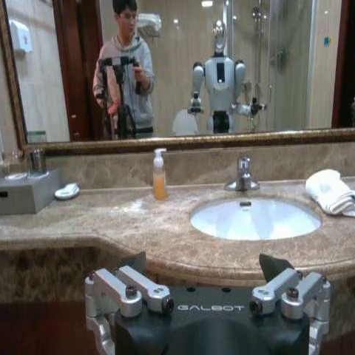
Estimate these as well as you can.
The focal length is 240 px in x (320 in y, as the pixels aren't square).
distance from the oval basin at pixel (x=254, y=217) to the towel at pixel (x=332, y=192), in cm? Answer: Roughly 22.9 centimeters.
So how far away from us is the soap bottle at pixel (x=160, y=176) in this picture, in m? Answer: I'd estimate 0.824 meters.
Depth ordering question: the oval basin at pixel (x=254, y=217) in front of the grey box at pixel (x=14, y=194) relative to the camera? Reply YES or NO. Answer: YES
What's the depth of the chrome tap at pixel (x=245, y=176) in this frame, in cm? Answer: Approximately 82.3 centimeters.
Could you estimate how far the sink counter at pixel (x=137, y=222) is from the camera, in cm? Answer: About 68.6 centimeters from the camera.
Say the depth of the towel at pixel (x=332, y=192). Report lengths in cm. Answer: It's roughly 66.1 centimeters from the lens.
